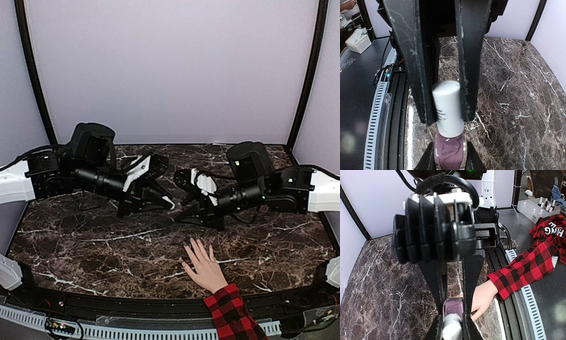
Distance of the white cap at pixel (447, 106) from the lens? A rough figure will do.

2 inches.

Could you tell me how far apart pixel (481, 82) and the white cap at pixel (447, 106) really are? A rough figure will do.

15 inches.

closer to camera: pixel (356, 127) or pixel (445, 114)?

Pixel (445, 114).

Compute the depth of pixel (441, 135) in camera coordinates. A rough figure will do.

3 inches.

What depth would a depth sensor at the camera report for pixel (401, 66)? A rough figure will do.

18 inches.

